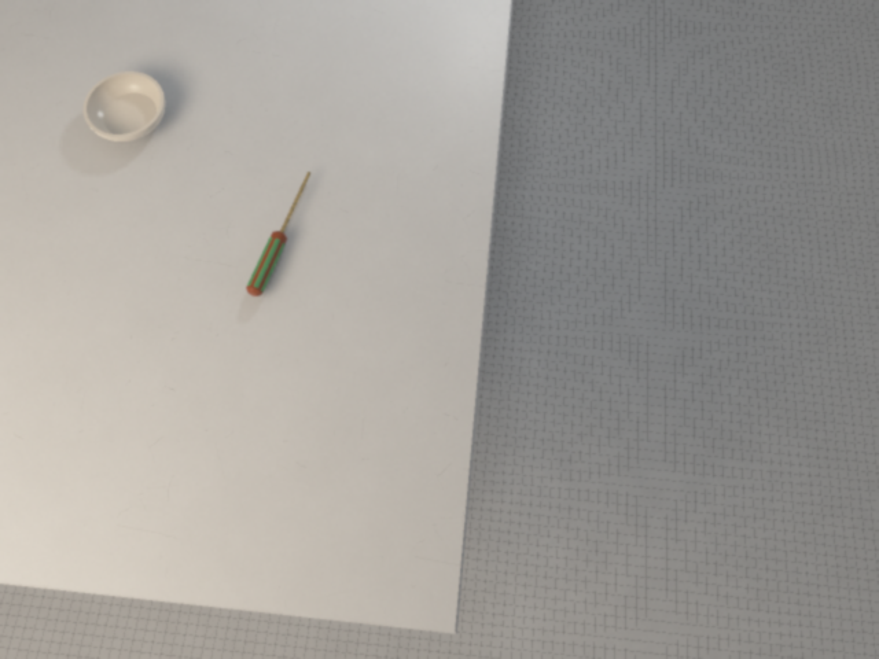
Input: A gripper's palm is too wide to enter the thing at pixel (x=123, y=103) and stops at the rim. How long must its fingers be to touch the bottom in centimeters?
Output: 1.7
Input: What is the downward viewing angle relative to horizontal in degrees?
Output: 69
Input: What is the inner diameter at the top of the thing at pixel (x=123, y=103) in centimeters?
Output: 7.5
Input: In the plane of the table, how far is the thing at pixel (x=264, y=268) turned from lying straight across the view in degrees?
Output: 71
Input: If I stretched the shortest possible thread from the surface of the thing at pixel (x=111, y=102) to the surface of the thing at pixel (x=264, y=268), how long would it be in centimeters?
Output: 16.2
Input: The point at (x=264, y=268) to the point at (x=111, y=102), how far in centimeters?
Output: 26.7
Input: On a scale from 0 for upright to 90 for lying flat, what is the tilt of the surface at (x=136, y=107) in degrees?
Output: 90
